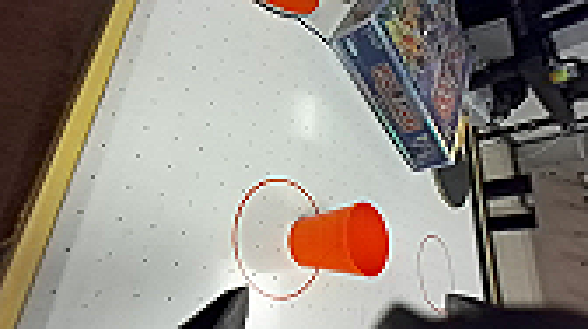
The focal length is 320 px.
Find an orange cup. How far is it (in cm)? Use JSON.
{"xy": [337, 239], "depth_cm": 28.3}
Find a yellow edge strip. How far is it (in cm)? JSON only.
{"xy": [26, 257], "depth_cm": 18.4}
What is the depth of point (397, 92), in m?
0.479
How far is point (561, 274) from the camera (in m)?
1.573
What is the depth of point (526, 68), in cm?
148.1
